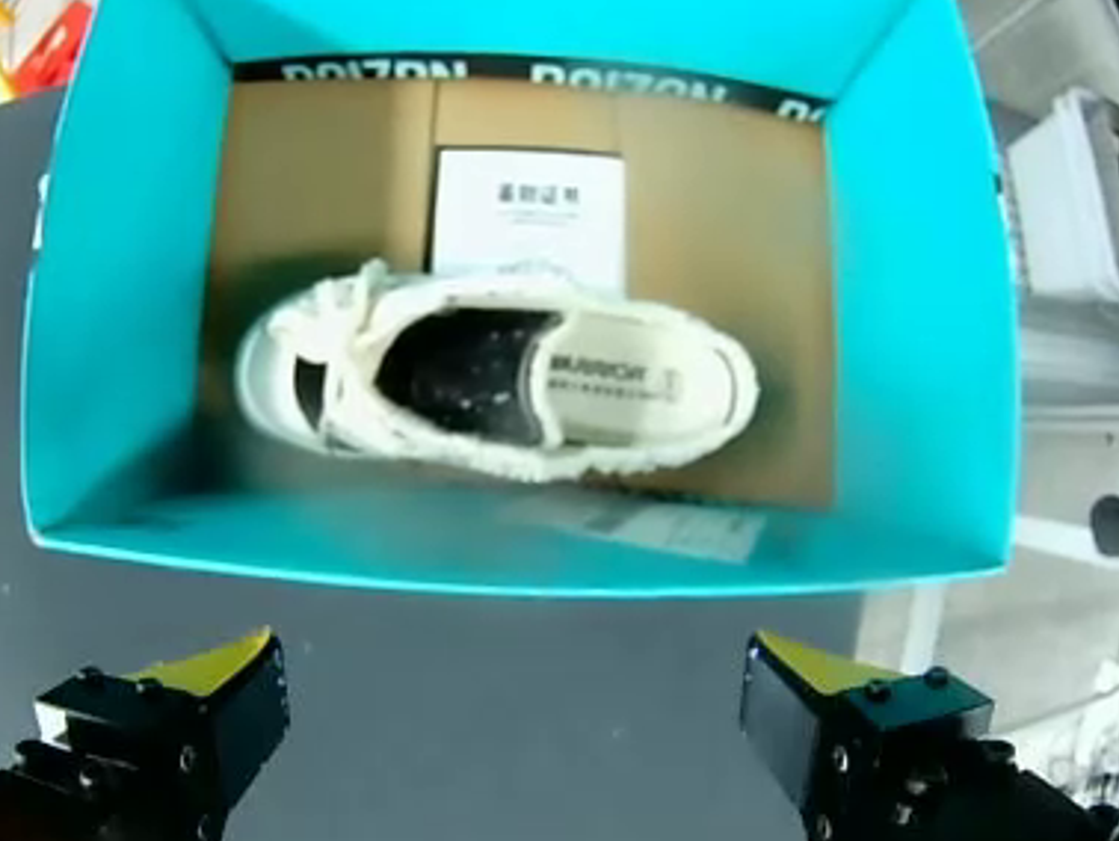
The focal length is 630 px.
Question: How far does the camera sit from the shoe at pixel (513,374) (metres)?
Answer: 0.257 m.

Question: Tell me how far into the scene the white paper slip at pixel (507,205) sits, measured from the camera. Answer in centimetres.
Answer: 34.6 cm.

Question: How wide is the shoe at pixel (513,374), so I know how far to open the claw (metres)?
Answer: 0.087 m.

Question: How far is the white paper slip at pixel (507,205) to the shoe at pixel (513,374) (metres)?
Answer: 0.138 m.

